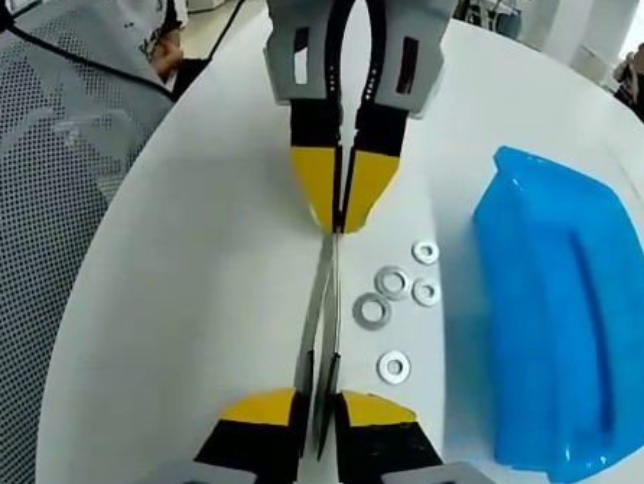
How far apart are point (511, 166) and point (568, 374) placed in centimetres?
12.6

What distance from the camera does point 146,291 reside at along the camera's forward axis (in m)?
0.141

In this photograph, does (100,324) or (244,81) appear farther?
(244,81)

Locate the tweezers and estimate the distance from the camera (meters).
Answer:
(322, 314), 0.141 meters

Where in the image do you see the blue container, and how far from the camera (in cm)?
[572, 314], 14.3 cm

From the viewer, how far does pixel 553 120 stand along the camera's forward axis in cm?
29.6

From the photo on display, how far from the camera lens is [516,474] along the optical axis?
95mm

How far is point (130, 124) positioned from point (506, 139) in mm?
342

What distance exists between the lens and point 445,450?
4.18 inches

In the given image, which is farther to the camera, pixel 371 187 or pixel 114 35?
pixel 114 35

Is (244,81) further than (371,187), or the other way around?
(244,81)

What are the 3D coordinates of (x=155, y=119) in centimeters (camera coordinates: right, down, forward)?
(-15.1, -11.3, 23.2)

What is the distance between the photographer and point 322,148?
131 millimetres

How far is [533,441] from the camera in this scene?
78 millimetres

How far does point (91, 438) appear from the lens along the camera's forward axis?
0.093 metres

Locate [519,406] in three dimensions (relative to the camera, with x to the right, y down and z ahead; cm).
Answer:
(8.5, 7.0, 9.7)

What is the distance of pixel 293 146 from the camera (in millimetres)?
133

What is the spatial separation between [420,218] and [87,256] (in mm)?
209

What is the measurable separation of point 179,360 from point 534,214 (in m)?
0.231
